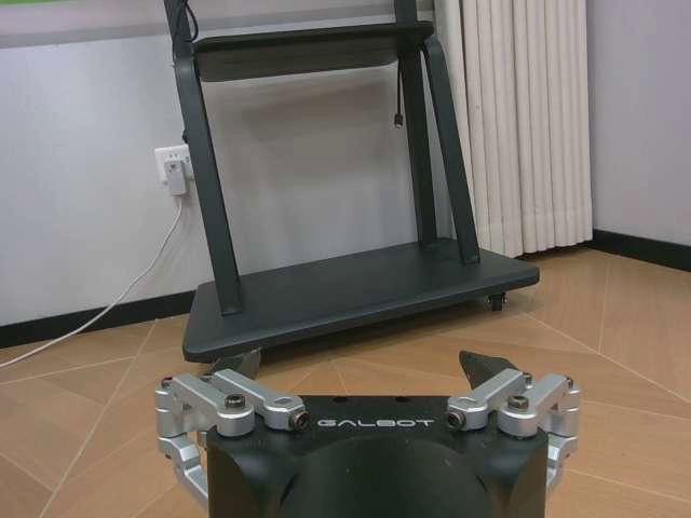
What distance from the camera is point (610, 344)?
68.7 cm

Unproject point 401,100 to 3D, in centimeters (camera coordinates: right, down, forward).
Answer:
(15.0, -40.4, 104.7)

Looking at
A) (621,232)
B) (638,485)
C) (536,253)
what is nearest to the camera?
(638,485)

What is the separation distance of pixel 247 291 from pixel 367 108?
1.903 ft

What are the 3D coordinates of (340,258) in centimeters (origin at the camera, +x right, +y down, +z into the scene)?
(-0.1, -1.1, 113.9)

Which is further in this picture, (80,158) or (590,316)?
(80,158)

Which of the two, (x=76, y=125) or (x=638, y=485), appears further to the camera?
(x=76, y=125)

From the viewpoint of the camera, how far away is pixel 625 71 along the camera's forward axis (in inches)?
39.29

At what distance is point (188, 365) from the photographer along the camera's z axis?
32.41 inches

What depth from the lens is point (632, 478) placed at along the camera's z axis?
43.3 cm

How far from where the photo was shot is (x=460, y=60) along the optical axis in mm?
1005

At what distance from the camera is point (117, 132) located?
1.012m

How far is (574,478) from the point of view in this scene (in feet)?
1.454

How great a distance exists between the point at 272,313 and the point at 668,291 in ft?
2.611

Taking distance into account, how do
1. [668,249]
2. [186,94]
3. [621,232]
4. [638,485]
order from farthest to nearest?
[621,232]
[668,249]
[186,94]
[638,485]

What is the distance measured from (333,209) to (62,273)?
71.2 centimetres

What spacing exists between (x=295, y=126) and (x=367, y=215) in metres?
0.307

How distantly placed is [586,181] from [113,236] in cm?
124.8

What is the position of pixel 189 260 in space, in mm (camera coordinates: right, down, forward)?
(-400, -6, 1112)

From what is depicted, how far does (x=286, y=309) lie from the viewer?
0.812 metres

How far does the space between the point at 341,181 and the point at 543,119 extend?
54.1cm

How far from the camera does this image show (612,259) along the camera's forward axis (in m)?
1.082

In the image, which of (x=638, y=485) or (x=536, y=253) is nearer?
(x=638, y=485)
